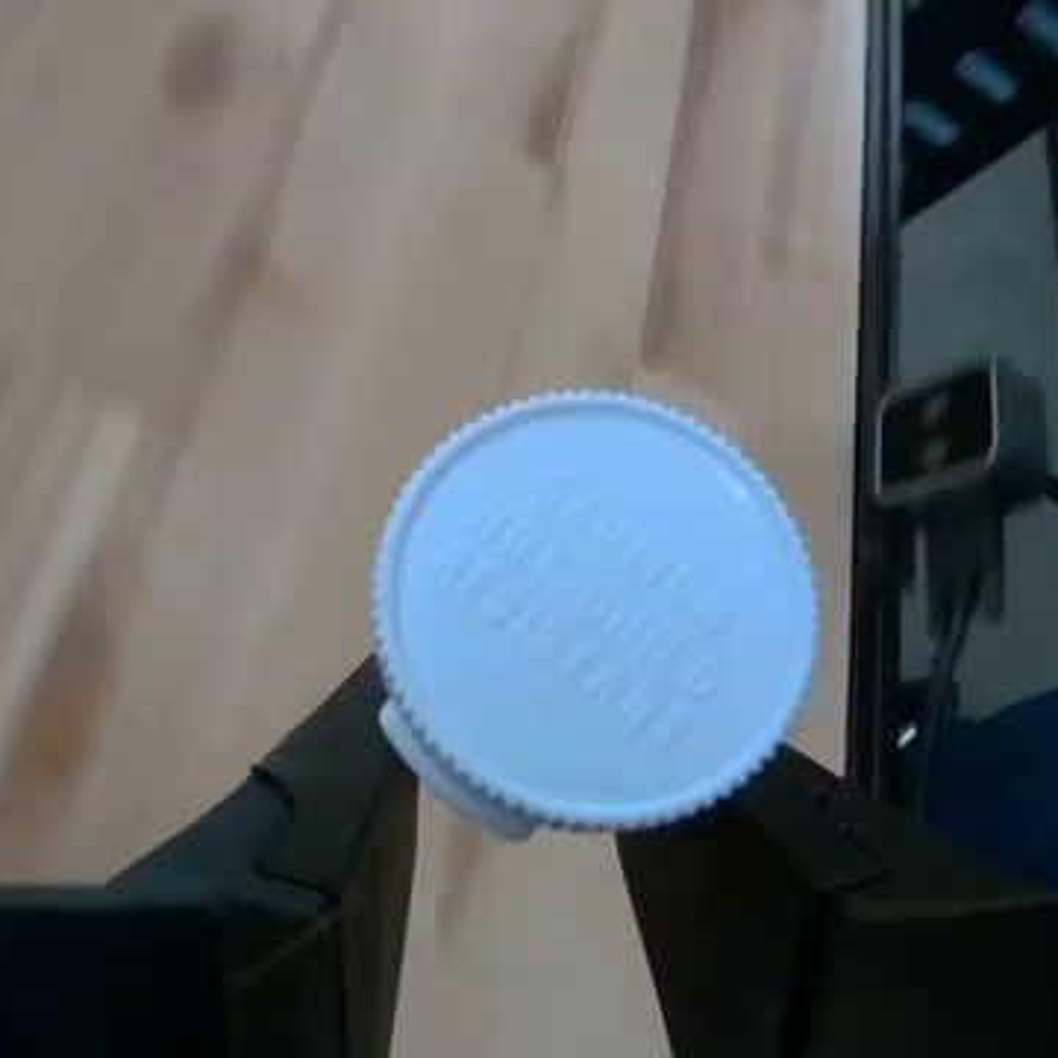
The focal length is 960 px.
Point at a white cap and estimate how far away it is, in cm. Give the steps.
Location: (595, 586)
Edge pixels: (374, 627), (811, 599)
Size in pixels = √((811 - 374)² + (627 - 599)²) = 438 px
Real size ≈ 3.1 cm
Distance from the camera = focal length × real size / size in pixels = 960 × 3.1 / 438 = 6.8 cm
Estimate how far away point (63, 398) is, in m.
0.22
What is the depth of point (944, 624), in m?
0.31
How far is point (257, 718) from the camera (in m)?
0.22
